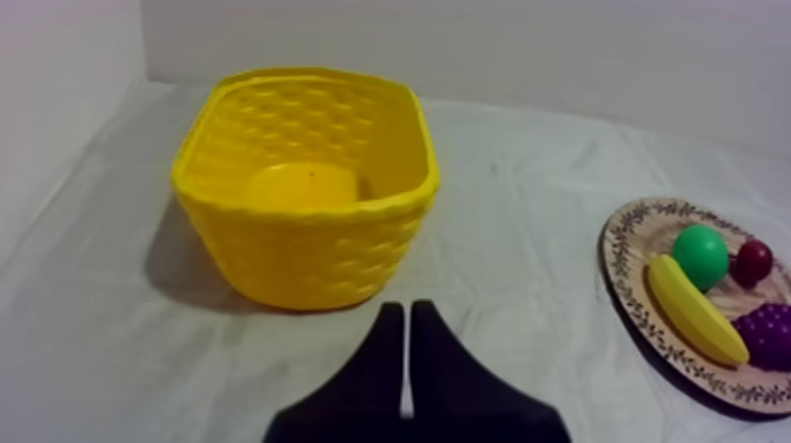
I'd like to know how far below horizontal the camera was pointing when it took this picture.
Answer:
About 39 deg
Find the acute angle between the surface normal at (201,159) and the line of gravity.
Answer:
About 84 deg
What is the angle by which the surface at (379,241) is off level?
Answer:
About 81 deg
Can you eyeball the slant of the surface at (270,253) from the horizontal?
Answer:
About 81 deg
